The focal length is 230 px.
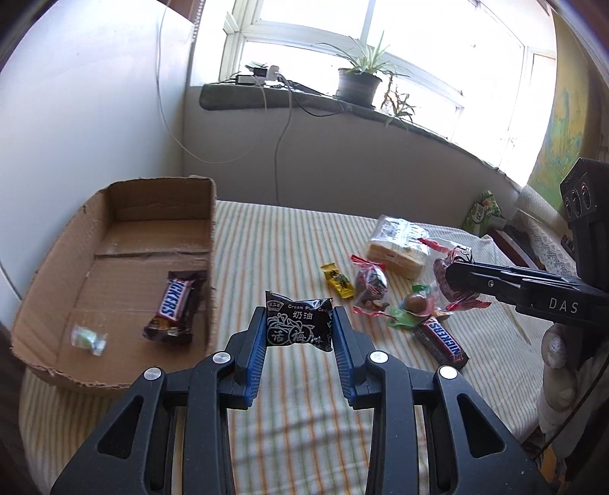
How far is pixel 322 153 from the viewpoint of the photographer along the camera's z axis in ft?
2.130

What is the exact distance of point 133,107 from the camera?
0.276 m

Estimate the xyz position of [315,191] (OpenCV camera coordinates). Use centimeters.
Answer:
(4.9, -19.4, 72.3)

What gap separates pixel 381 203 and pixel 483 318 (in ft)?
1.967

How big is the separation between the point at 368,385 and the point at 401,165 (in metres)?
0.786

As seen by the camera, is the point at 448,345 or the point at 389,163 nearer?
the point at 448,345

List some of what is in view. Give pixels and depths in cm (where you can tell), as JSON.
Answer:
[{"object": "bag", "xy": [441, 272], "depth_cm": 16.0}, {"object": "small clear-wrapped candy", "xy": [88, 337]}, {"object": "cardboard box", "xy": [49, 281]}, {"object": "potted plant", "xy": [357, 82], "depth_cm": 55.0}, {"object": "black cream plum candy packet", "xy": [298, 321], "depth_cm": 10.9}]

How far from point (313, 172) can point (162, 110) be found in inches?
18.28

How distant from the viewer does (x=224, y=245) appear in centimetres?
27.8

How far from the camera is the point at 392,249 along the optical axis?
0.284 meters

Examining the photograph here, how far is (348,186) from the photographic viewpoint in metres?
0.729

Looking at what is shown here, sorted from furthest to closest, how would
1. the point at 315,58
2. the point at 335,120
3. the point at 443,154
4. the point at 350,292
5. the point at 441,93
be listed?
the point at 441,93
the point at 315,58
the point at 443,154
the point at 335,120
the point at 350,292

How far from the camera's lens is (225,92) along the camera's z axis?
508 mm

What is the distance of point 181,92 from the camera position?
46.0cm

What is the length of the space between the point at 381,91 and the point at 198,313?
780 mm

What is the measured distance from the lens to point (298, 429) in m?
0.131

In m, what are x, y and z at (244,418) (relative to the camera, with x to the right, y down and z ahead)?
(-0.039, 0.117, 0.132)

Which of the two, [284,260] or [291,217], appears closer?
[284,260]
